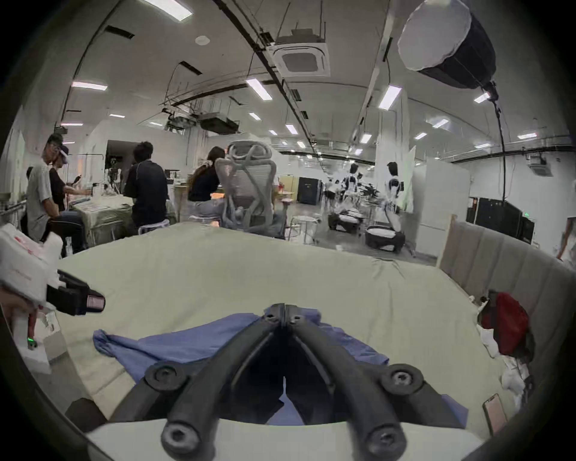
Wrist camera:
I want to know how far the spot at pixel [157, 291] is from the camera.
0.427m.

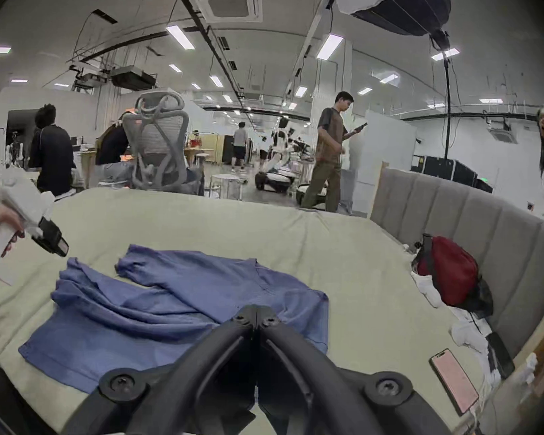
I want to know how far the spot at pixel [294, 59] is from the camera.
5.186m.

